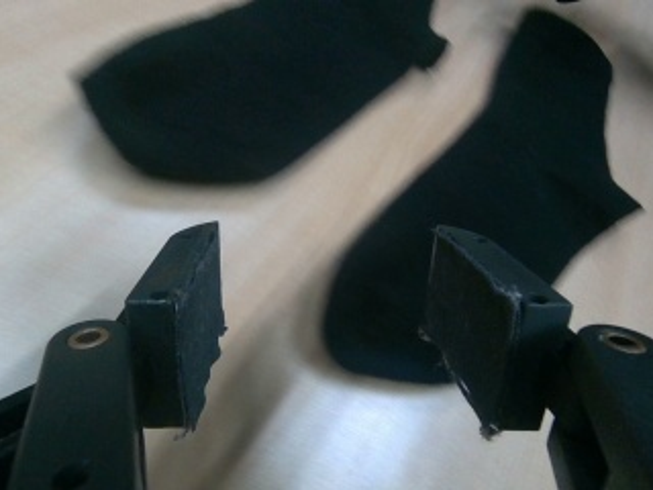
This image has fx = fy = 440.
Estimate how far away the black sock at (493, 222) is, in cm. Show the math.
Physical span ≈ 7.3 cm
Endpoints: (426, 171), (559, 272)
Span in pixels = √((559 - 426)² + (272 - 171)²) = 167 px
Depth = focal length × physical span / span in pixels = 440 × 7.3 / 167 = 19.2 cm
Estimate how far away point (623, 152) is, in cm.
26.1
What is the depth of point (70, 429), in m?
0.051
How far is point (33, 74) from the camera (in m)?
0.167
